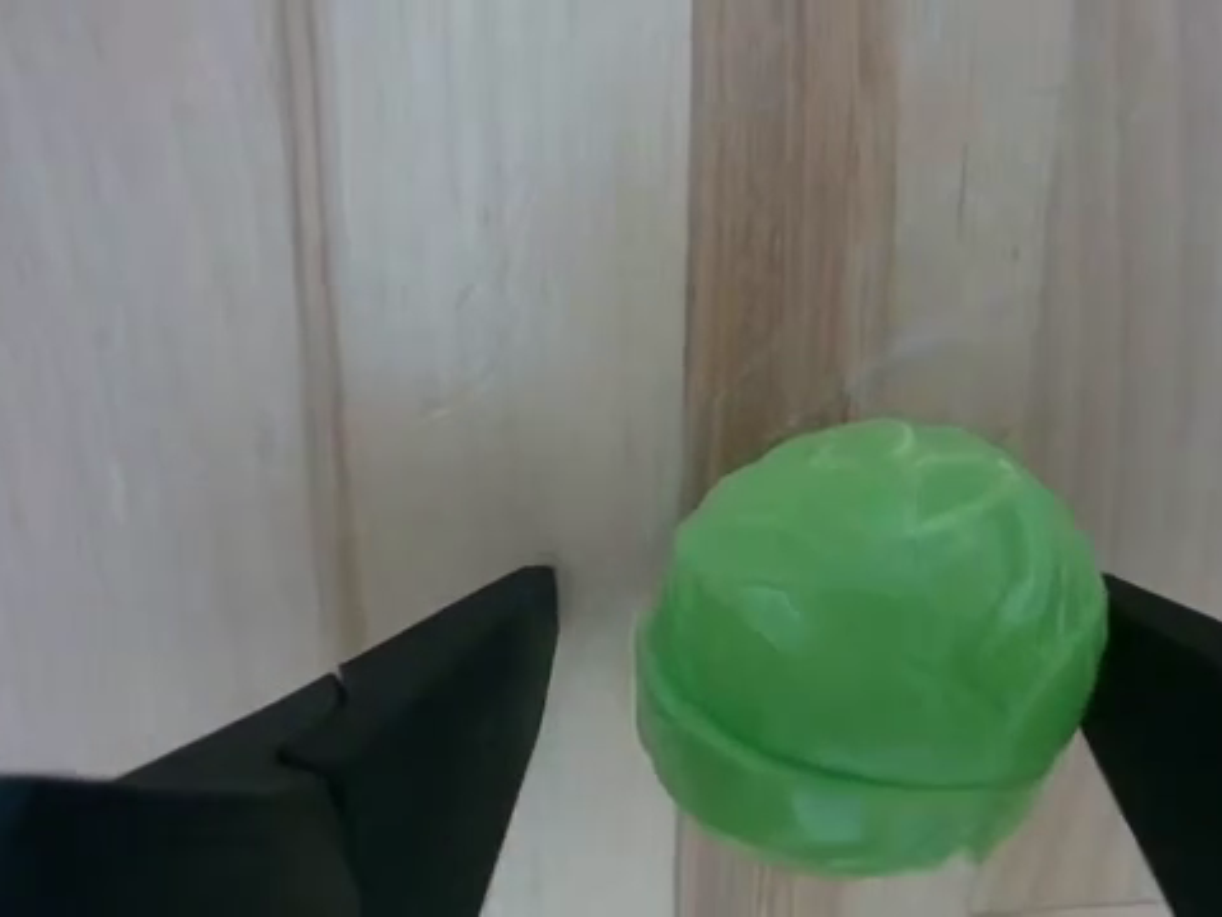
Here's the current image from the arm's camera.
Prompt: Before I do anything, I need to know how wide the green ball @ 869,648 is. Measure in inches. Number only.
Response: 1.7

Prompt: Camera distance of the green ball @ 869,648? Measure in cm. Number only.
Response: 7.6

